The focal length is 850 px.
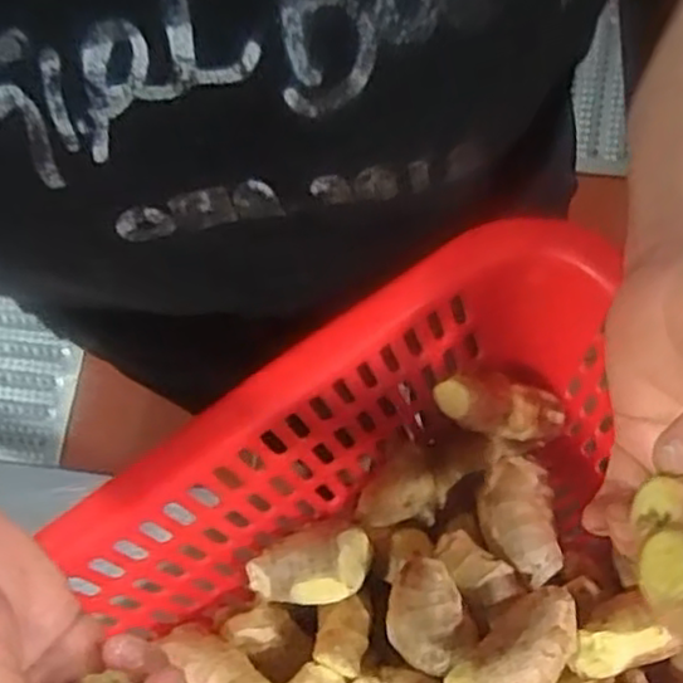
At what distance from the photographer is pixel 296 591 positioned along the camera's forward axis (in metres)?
0.373

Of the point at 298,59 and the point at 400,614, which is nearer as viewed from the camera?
the point at 298,59

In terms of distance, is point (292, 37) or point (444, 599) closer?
point (292, 37)

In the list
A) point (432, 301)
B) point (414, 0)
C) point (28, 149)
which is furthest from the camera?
point (432, 301)

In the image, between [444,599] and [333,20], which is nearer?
[333,20]

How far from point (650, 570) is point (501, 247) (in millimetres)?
156

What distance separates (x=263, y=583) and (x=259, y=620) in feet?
0.069

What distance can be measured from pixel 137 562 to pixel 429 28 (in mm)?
232

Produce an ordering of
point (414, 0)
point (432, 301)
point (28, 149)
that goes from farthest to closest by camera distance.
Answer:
point (432, 301)
point (28, 149)
point (414, 0)

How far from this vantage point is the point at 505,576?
366 millimetres

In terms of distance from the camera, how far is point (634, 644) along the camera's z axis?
335 mm

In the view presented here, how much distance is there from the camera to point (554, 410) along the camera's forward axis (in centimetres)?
39.8

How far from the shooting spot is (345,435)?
37.5 centimetres

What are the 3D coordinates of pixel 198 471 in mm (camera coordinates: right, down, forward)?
(-54, 51, 337)

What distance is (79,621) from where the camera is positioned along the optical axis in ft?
0.871

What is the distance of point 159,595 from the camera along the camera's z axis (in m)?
0.382

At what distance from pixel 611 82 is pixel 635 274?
0.125 m

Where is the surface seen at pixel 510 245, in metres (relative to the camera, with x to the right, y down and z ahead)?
(0.066, -0.036, 0.332)

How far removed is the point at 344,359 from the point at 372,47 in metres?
0.125

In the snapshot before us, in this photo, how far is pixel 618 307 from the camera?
0.980 feet

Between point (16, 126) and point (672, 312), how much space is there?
0.199 m

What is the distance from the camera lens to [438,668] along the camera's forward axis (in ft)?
1.138

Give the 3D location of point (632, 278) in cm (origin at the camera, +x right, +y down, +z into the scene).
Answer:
(10.4, -2.3, 29.6)
